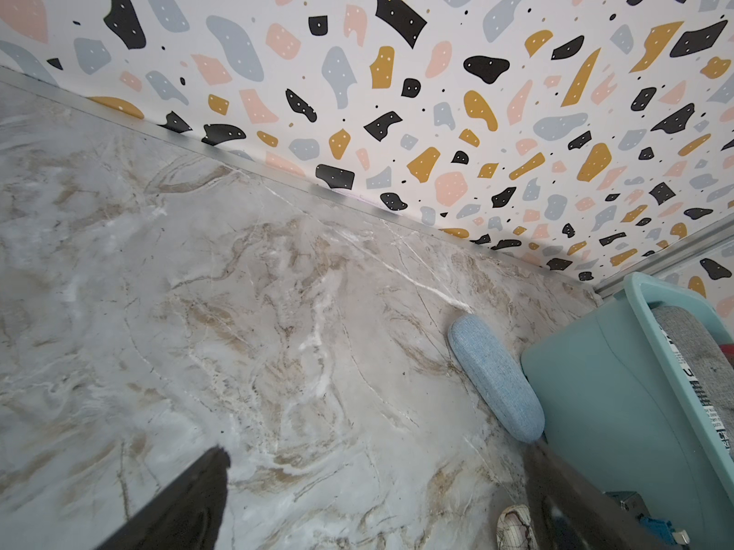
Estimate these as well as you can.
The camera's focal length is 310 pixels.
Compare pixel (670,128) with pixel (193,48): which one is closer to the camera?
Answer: pixel (193,48)
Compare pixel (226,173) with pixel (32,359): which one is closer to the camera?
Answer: pixel (32,359)
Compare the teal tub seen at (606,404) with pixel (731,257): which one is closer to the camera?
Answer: teal tub seen at (606,404)
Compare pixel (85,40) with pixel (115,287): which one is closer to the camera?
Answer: pixel (115,287)
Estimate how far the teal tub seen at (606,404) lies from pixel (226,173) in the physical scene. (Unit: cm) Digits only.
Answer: 49.0
